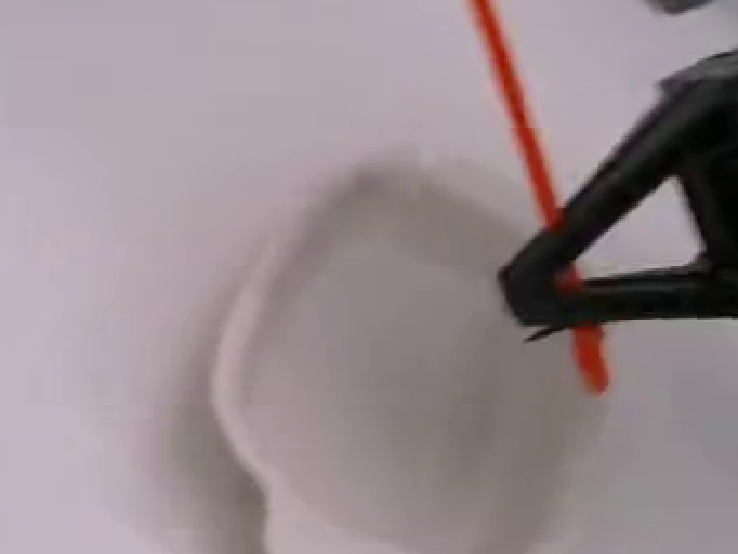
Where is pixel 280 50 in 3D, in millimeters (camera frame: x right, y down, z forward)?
(-51, -127, 487)

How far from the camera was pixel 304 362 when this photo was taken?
0.35 meters

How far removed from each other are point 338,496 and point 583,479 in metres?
0.10

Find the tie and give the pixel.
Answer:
(479, 11)

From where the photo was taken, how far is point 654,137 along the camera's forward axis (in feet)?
0.78

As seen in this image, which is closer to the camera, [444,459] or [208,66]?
[444,459]

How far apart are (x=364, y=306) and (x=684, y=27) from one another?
53.1cm

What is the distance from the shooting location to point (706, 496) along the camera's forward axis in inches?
15.66

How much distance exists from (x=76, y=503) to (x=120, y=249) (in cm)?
11.5

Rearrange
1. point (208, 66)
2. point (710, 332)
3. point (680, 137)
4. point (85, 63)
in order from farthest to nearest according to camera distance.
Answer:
point (710, 332) > point (208, 66) > point (85, 63) > point (680, 137)

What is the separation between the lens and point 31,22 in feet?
1.36

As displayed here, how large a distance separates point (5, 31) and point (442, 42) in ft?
0.92

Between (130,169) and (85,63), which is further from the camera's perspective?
(85,63)

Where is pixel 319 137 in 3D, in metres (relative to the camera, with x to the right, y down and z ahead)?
(-0.027, -0.072, 0.450)

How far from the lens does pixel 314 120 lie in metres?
0.46

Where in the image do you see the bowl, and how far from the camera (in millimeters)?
(381, 379), 358 millimeters

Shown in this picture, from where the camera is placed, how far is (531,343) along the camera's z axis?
0.41 meters

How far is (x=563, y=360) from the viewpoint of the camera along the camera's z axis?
392 mm

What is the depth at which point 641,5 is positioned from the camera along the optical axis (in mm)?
762
